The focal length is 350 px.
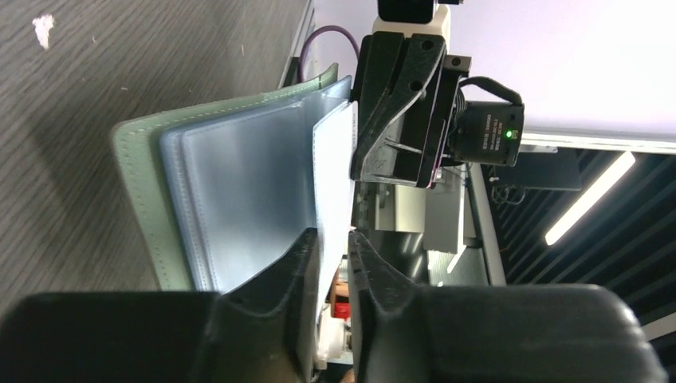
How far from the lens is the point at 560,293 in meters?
0.033

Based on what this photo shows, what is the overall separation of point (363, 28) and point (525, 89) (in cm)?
36.6

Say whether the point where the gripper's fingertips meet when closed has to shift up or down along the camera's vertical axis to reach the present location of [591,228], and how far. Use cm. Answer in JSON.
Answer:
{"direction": "down", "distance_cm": 26.4}

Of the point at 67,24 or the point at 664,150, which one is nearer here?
the point at 67,24

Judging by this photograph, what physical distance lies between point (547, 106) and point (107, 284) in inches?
33.59

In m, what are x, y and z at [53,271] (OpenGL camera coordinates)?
(-0.093, -0.026, -0.112)

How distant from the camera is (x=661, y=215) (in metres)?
2.269

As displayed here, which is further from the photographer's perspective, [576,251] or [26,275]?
[576,251]

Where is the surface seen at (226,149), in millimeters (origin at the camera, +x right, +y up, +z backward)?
(-37, 15, -115)

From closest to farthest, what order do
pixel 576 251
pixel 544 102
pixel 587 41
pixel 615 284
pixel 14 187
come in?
1. pixel 14 187
2. pixel 587 41
3. pixel 544 102
4. pixel 615 284
5. pixel 576 251

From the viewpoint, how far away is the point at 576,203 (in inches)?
117.42

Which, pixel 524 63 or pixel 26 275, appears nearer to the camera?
pixel 26 275

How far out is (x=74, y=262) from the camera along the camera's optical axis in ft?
0.393

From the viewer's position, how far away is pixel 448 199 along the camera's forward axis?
1015 mm

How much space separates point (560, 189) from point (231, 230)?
1.000 meters

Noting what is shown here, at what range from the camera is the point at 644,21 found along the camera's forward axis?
590mm

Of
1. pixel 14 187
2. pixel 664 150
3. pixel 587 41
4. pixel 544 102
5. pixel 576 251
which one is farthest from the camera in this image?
pixel 576 251

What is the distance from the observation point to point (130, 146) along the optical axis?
0.094 meters

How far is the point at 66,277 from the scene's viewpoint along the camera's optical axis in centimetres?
11.7

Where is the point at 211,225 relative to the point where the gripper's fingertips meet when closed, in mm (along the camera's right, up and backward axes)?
(-41, 7, 31)

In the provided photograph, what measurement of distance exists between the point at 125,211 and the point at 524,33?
0.707 metres

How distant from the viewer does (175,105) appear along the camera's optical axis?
18.1cm

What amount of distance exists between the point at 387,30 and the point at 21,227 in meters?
0.233

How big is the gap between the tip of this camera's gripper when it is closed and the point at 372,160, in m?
0.059

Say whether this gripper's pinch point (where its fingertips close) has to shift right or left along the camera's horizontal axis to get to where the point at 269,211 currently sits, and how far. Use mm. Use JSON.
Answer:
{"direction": "left", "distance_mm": 27}

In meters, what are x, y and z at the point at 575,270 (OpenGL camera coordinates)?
(2.006, -0.648, -2.872)

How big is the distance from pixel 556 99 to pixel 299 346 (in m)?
0.847
